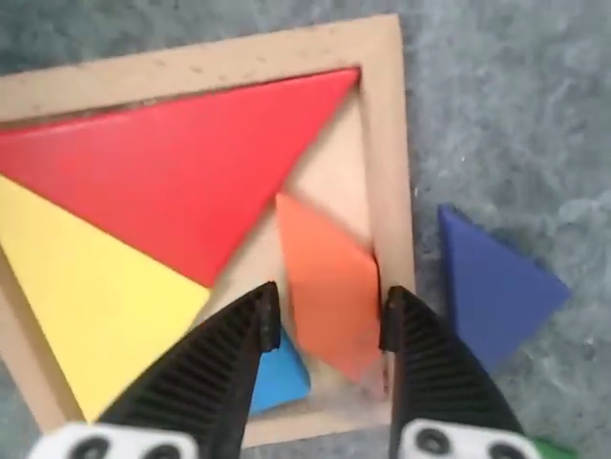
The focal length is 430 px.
A gripper closing on the orange parallelogram needs an opening of about 2.8 cm.
The distance of the yellow triangle at (95, 307) from the orange parallelogram at (329, 276) is about 7.3 cm.
The picture puts the dark blue triangle at (492, 287) at a depth of 13.1 cm.
